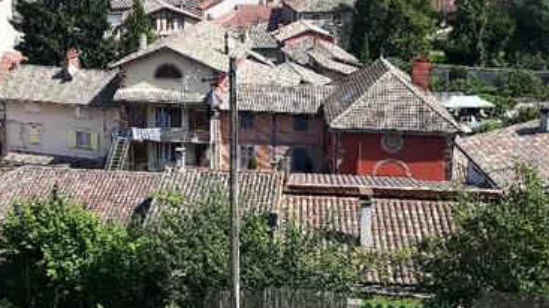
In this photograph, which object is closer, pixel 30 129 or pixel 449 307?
pixel 449 307

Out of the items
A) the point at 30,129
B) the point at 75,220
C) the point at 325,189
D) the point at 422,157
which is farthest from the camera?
the point at 30,129

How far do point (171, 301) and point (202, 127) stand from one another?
18.0 meters

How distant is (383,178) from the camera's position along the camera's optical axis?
24.9 metres

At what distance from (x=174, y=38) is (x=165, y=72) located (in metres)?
2.24

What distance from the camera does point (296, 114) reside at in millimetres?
31645

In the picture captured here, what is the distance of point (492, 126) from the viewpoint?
44.1 metres

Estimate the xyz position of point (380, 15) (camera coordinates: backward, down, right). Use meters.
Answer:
(-59.49, -10.50, 8.02)

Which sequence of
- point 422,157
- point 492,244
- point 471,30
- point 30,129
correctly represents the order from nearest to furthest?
point 492,244, point 422,157, point 30,129, point 471,30

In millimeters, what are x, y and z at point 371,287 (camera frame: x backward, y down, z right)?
(-16587, 2774, 2002)

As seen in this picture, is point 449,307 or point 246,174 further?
point 246,174

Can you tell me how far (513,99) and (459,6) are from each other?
35.1 feet

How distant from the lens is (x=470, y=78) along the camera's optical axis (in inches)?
2252

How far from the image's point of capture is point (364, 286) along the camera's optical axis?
54.4 feet

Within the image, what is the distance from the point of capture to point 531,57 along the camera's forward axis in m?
59.9

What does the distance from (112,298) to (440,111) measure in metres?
16.5

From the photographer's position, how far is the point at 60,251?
1629cm

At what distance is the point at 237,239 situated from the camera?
13395mm

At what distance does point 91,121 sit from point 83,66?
9.77 m

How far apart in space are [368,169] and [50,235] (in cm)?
1534

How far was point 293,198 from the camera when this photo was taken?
71.1 feet

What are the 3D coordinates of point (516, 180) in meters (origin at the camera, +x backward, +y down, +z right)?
(-15.41, 0.49, 4.62)

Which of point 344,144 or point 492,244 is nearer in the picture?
point 492,244
